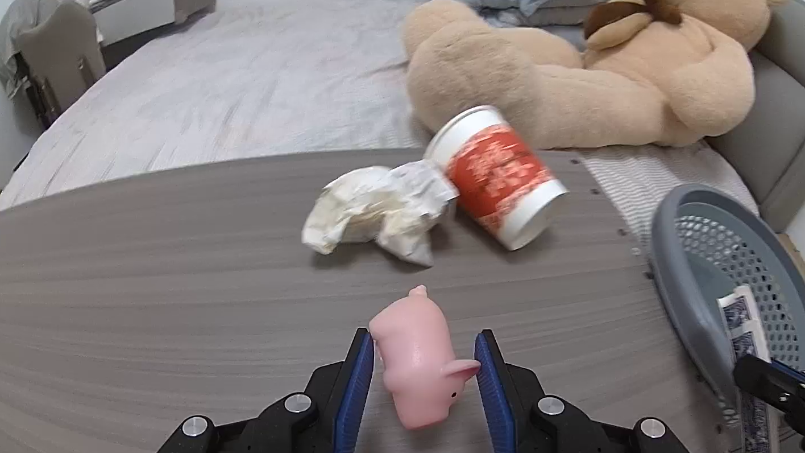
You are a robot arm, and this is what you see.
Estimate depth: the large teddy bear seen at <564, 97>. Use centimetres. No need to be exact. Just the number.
45
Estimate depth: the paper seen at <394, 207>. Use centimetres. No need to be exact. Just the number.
20
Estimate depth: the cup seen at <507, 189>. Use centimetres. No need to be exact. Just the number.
20
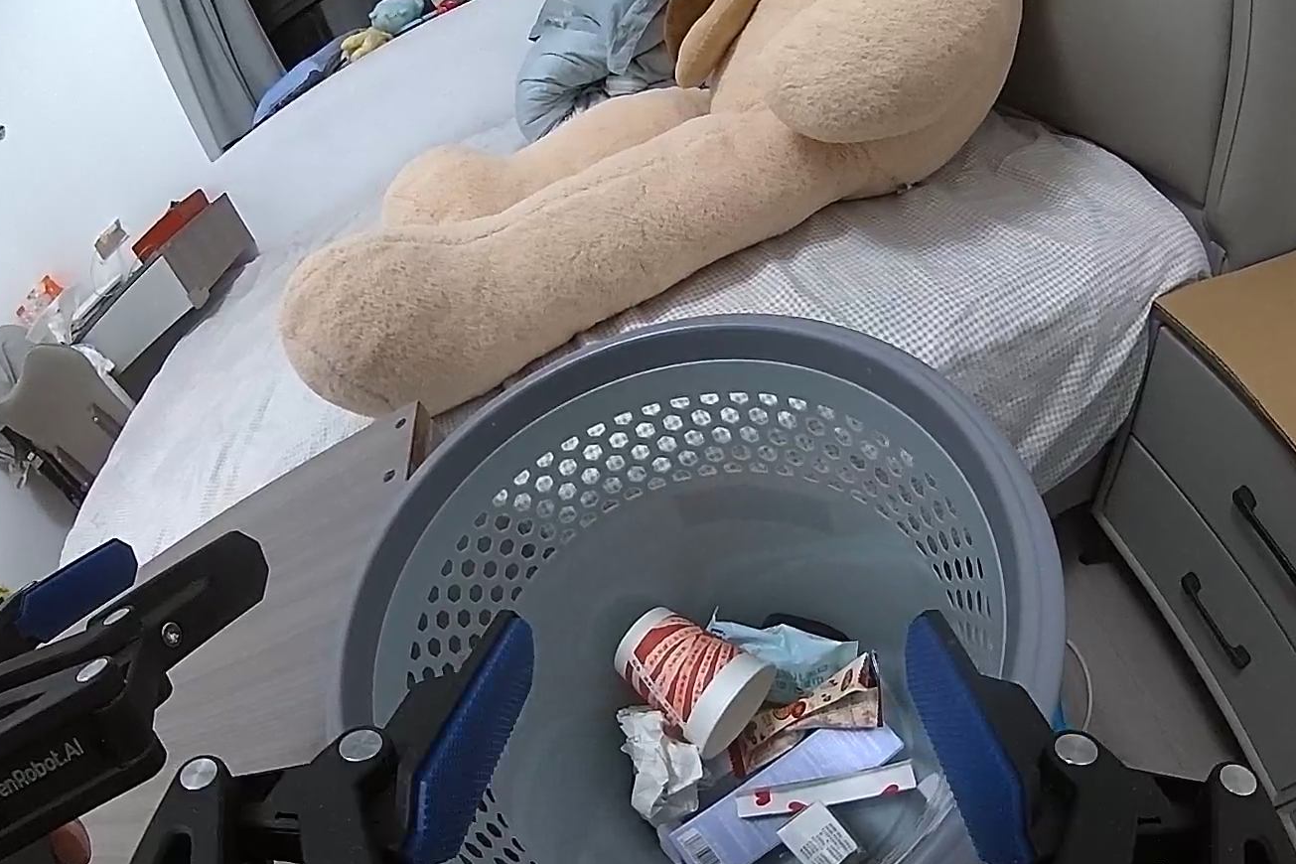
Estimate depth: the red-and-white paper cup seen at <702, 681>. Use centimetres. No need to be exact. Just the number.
33
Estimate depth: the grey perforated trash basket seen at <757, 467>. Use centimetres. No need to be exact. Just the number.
31
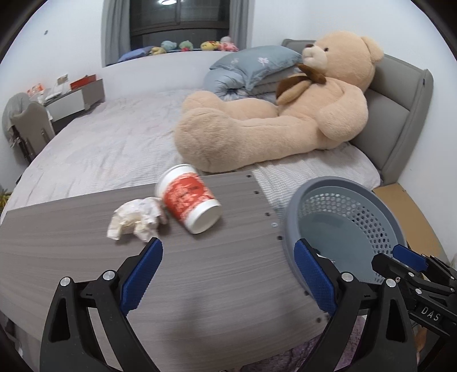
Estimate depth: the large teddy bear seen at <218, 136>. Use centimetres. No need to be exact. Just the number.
39
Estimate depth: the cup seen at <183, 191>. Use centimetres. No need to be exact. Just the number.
22
